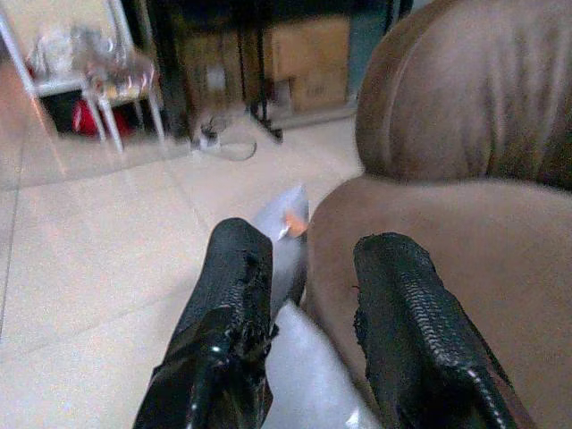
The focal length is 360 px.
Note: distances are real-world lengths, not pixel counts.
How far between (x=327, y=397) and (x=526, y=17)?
2.030 ft

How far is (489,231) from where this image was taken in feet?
1.597

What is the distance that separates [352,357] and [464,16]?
1.738 ft

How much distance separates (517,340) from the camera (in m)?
0.349

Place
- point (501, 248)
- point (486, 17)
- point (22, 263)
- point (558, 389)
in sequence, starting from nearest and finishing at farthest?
point (558, 389)
point (501, 248)
point (486, 17)
point (22, 263)

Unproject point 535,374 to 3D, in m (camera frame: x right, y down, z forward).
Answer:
(0.221, 0.144, 0.323)

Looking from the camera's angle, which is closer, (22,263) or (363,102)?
(363,102)

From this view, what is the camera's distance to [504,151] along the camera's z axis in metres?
0.621

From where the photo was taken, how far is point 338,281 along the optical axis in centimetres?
45.2

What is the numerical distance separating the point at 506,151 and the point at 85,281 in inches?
41.49

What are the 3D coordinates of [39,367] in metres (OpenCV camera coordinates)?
(-0.552, 0.345, 0.804)

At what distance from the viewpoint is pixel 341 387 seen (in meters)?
0.375

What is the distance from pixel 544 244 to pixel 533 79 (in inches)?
11.06

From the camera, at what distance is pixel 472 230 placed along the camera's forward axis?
1.593ft

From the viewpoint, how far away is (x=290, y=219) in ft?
1.933

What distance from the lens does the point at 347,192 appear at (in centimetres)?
62.5

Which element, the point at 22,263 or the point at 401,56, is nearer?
the point at 401,56

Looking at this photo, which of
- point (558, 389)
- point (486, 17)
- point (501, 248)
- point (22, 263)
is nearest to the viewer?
point (558, 389)

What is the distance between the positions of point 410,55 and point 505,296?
376 mm

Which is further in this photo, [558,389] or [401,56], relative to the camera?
[401,56]

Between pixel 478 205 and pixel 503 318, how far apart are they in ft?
0.761

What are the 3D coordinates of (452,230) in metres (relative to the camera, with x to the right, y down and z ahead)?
(0.221, 0.024, 0.484)

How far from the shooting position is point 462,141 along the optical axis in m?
0.609
